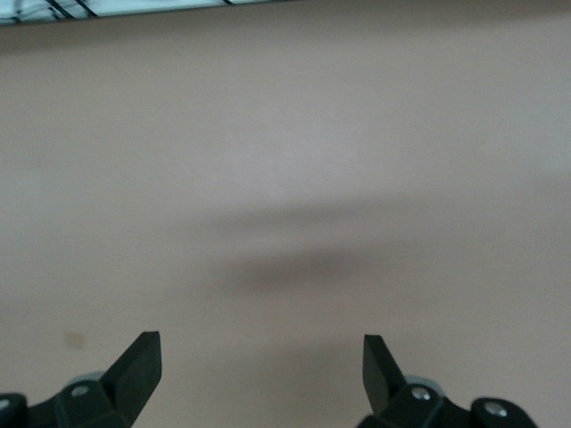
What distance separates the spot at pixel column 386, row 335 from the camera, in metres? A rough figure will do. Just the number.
0.52
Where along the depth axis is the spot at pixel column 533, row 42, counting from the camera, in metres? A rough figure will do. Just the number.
0.48
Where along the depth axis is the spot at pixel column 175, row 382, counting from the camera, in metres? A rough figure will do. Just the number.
0.52
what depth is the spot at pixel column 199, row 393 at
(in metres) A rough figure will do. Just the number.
0.52
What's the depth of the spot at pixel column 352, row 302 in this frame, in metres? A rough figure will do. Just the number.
0.51
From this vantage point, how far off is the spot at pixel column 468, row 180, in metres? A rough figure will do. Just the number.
0.50
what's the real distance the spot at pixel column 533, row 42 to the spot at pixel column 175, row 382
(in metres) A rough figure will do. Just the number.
0.72
